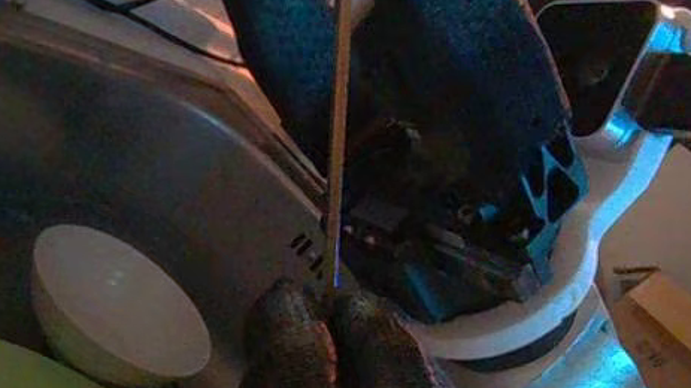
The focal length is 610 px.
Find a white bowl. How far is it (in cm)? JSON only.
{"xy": [121, 321], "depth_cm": 44.0}
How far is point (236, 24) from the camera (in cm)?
13.9
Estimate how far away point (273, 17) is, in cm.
13.5
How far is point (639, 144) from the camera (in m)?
0.151
